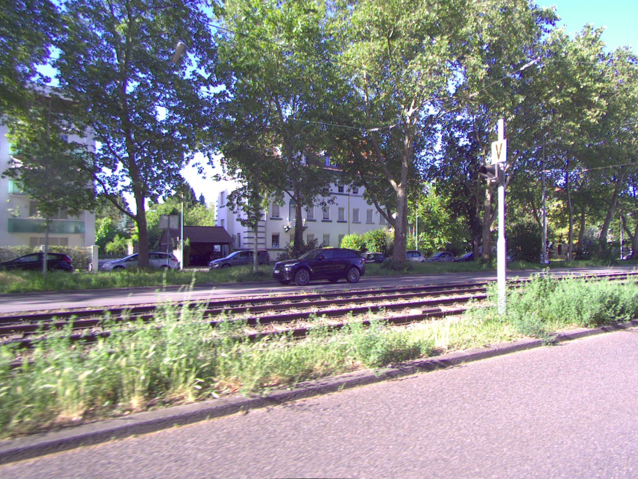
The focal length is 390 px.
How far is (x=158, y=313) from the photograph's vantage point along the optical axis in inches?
339

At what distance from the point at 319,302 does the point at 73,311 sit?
19.6 ft

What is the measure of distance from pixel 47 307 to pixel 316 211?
1518 inches

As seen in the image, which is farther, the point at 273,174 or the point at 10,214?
the point at 10,214

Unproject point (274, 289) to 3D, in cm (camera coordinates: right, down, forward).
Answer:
(-156, 168, 1354)

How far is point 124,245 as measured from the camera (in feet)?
206

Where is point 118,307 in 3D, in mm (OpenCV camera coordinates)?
(-4881, 1580, 9491)

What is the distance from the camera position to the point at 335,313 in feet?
29.9

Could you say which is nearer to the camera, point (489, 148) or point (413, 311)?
point (489, 148)

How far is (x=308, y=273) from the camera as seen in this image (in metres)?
17.8

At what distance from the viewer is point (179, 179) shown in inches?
1077

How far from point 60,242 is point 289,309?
105 ft

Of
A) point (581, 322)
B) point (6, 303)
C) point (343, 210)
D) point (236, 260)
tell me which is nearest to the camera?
point (581, 322)

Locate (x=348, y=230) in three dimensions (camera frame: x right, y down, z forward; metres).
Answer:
(3.69, -1.10, 49.69)

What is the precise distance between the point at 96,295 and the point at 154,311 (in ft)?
13.4

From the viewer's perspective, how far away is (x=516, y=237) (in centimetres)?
3947

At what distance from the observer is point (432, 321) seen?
7.88m

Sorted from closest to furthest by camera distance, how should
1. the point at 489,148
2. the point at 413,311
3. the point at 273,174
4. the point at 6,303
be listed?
1. the point at 489,148
2. the point at 413,311
3. the point at 6,303
4. the point at 273,174

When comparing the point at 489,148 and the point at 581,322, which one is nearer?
the point at 581,322

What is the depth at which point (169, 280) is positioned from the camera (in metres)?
17.6

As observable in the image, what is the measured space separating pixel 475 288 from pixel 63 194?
16246 millimetres

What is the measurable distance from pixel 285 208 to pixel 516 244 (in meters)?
24.7

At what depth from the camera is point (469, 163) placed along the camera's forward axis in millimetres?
35806
